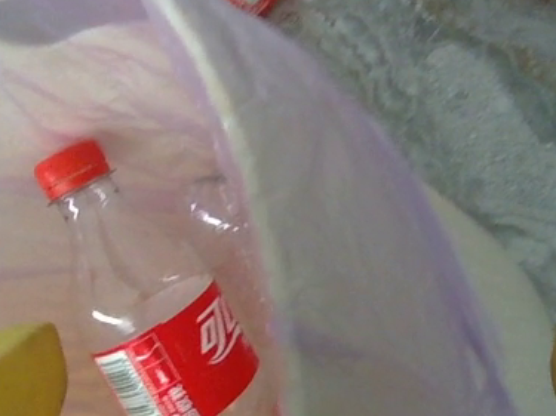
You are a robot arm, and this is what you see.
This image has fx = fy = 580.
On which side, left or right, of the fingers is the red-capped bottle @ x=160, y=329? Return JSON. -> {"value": "left"}
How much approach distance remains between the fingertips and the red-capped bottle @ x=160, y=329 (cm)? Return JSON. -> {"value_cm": 11.0}
